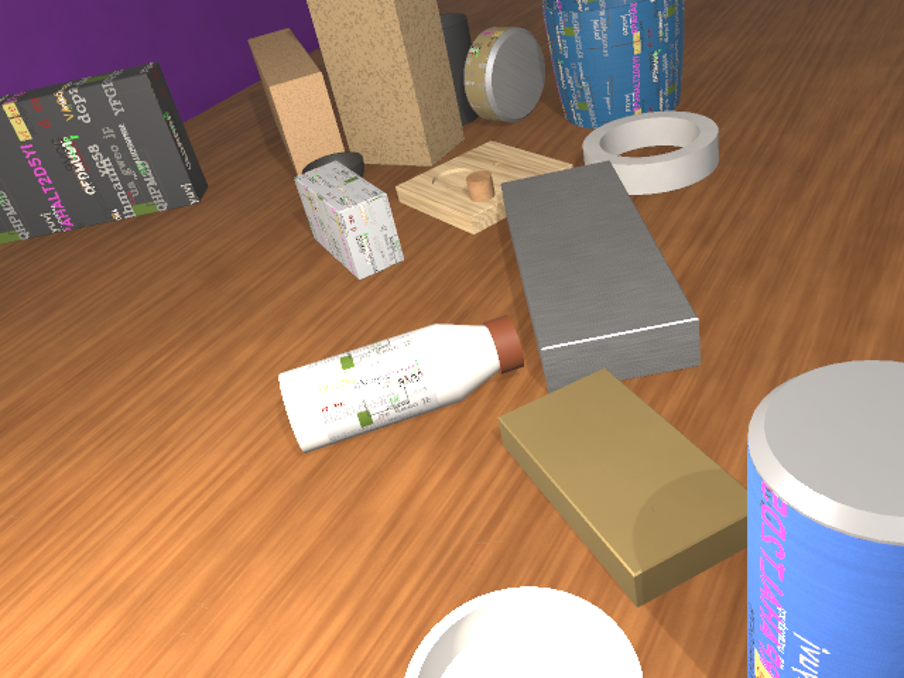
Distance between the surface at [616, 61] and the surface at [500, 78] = 11.2 centimetres
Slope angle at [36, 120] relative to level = 90°
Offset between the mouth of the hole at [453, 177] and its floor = 0.3 centimetres
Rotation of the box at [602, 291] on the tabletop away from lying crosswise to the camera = 87°
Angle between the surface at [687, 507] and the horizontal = 0°
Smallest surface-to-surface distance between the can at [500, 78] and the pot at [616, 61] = 1.7 centimetres
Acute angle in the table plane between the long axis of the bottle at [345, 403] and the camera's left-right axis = 15°
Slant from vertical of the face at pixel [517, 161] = 90°
